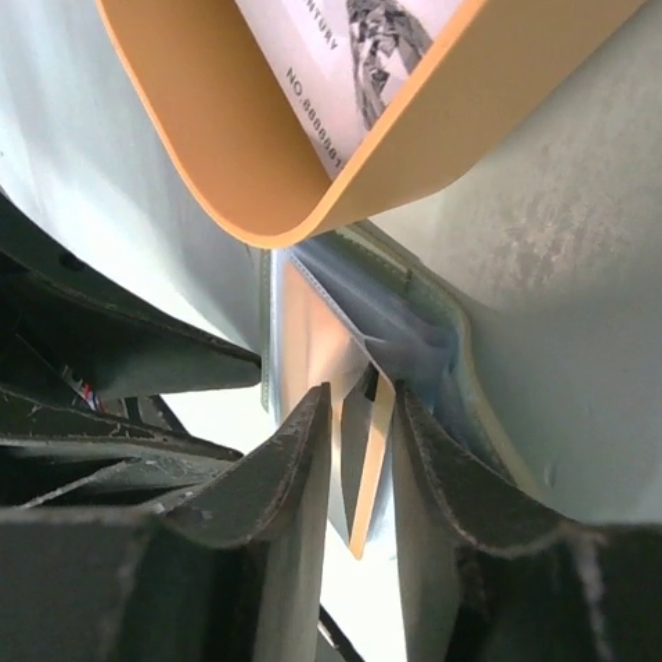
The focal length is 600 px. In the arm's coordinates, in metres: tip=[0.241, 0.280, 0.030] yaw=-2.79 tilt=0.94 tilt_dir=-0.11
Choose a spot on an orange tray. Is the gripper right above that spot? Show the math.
Orange tray: at (514, 43)
Spot straight below the gripper: (372, 393)
Offset right in the picture ≈ 0.046 m
Offset up in the picture ≈ 0.084 m
Picture right, in the arm's axes = (cos(yaw), sin(yaw)) = (cos(-2.79), sin(-2.79)) = (-0.939, -0.344)
Picture up, in the arm's axes = (-sin(yaw), cos(yaw)) = (0.344, -0.939)
Move = offset right * picture right + offset up * picture up = 0.046 * (-0.939, -0.344) + 0.084 * (0.344, -0.939) = (-0.014, -0.095) m
New position = tip + move = (0.241, 0.280) + (-0.014, -0.095) = (0.227, 0.185) m
Distance to move = sqrt((-0.014)^2 + (-0.095)^2) = 0.096 m
Lined up (within 0.02 m)? 0.096 >= 0.02, so no
